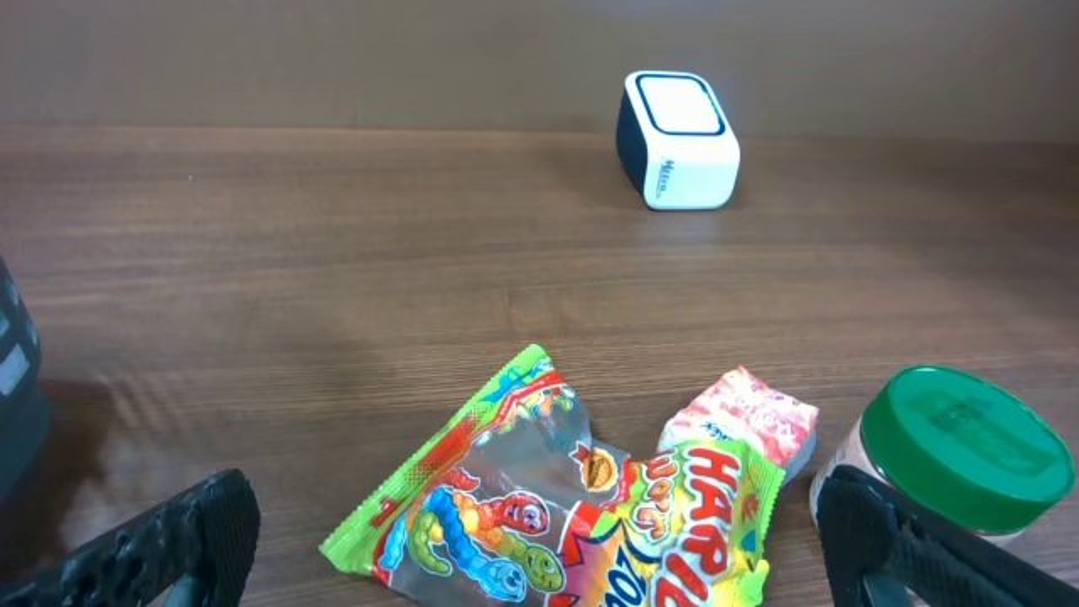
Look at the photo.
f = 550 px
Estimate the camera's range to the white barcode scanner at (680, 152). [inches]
About 18 in.
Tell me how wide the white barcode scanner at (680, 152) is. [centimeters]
About 11 cm.
